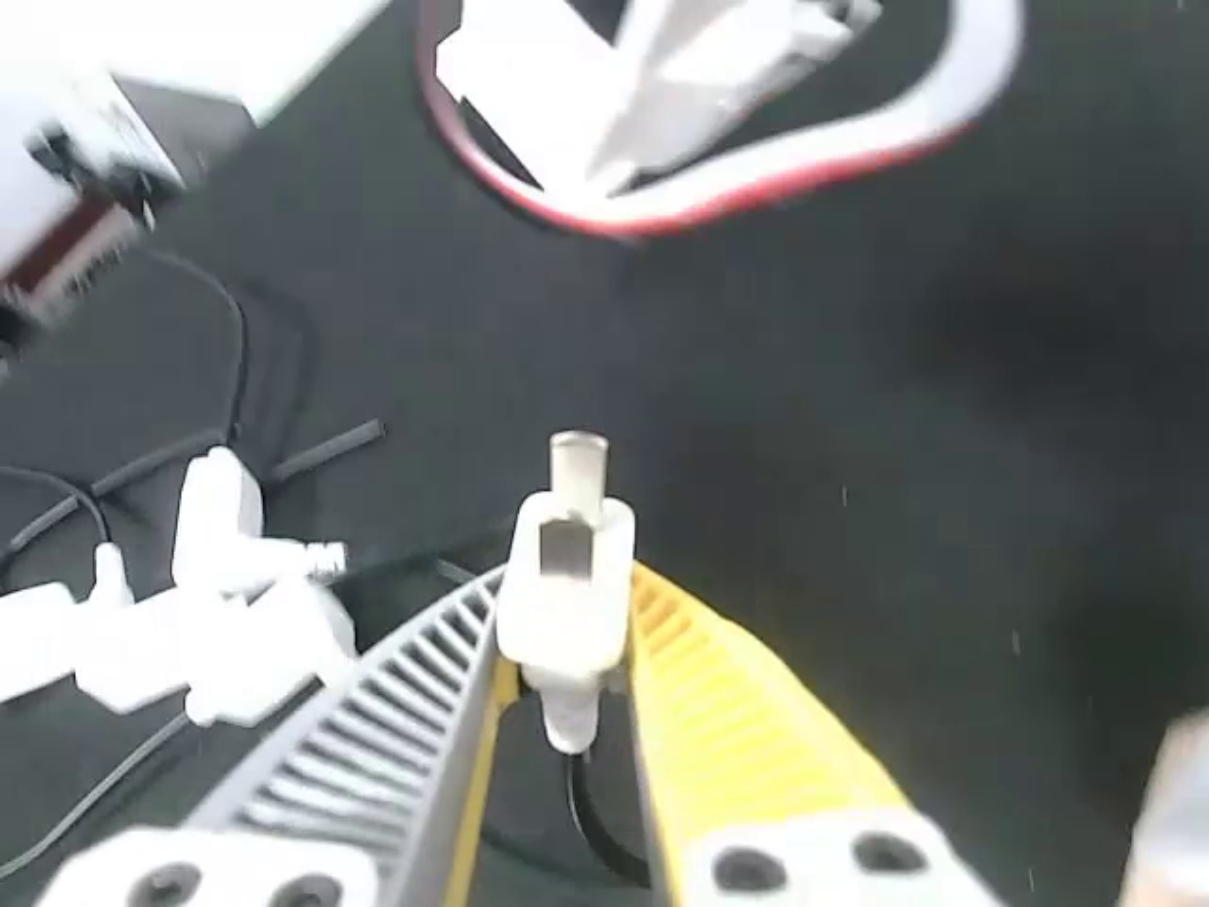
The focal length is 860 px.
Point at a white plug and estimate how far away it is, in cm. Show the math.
Pixel: (563, 594)
Edge pixels: (502, 585), (628, 599)
Size in the image = sqrt((628 - 502)**2 + (599 - 585)**2) = 127 px
Actual size ~ 1.7 cm
Depth = focal length * actual size / size in the image = 860 * 1.7 / 127 = 11.5 cm
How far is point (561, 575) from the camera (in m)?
0.117
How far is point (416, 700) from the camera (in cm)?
9.6
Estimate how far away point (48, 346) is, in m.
0.425
